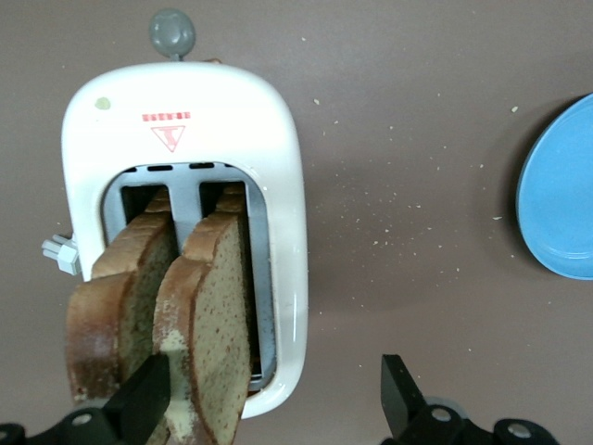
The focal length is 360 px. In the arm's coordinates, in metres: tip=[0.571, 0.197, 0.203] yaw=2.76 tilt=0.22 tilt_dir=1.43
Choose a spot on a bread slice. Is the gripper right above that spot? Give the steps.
Bread slice: pixel (200, 319)
Spot straight below the gripper: (277, 307)
Offset right in the picture ≈ -0.030 m
Offset up in the picture ≈ 0.028 m, after correcting for the viewing angle (in raw pixels, the point is below the landing spot)
Picture right, in the arm's axes = (cos(yaw), sin(yaw)) = (cos(2.76), sin(2.76)) = (-0.928, 0.372)
Picture up, in the arm's axes = (-sin(yaw), cos(yaw)) = (-0.372, -0.928)
Move = offset right × picture right + offset up × picture up = -0.030 × (-0.928, 0.372) + 0.028 × (-0.372, -0.928) = (0.017, -0.037) m
New position = tip + move = (0.571, 0.197) + (0.017, -0.037) = (0.588, 0.160) m
Length of the move = √(0.017² + (-0.037)²) = 0.041 m
Lined up (within 0.02 m)? 0.041 ≥ 0.02, so no
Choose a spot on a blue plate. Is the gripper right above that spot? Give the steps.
Blue plate: pixel (554, 194)
Spot straight below the gripper: (277, 307)
Offset right in the picture ≈ 0.289 m
Offset up in the picture ≈ 0.026 m
Picture right, in the arm's axes = (cos(yaw), sin(yaw)) = (cos(2.76), sin(2.76)) = (-0.928, 0.372)
Picture up, in the arm's axes = (-sin(yaw), cos(yaw)) = (-0.372, -0.928)
Move = offset right × picture right + offset up × picture up = 0.289 × (-0.928, 0.372) + 0.026 × (-0.372, -0.928) = (-0.278, 0.083) m
New position = tip + move = (0.571, 0.197) + (-0.278, 0.083) = (0.293, 0.280) m
Length of the move = √((-0.278)² + 0.083²) = 0.290 m
Lined up (within 0.02 m)? 0.290 ≥ 0.02, so no
